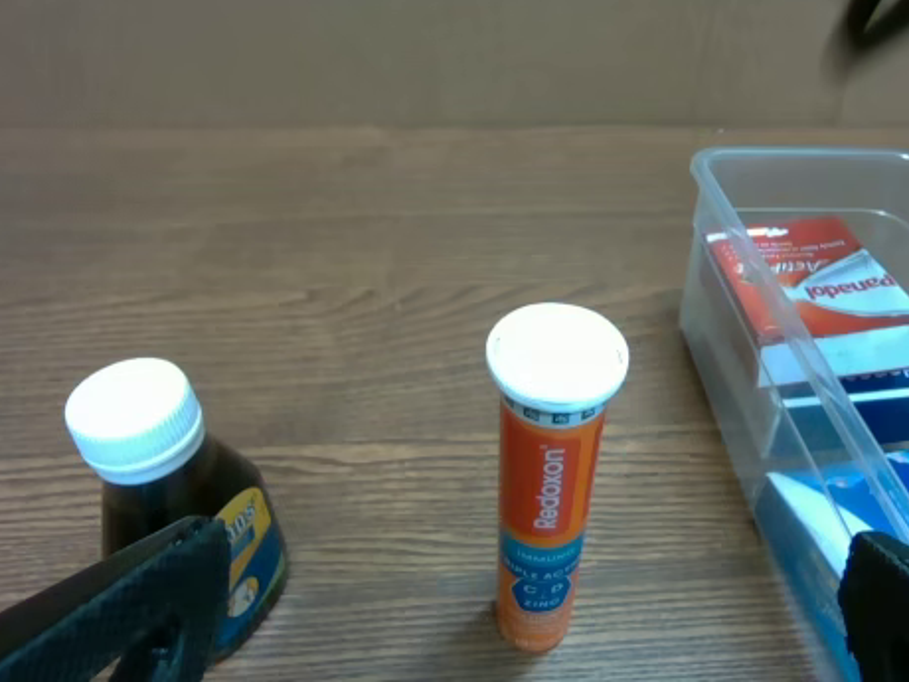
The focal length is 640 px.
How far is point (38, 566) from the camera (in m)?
0.244
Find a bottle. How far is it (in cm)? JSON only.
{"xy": [172, 473], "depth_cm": 17.5}
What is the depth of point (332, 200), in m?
0.470
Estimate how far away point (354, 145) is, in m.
0.543
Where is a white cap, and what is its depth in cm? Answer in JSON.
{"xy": [133, 412], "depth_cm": 16.5}
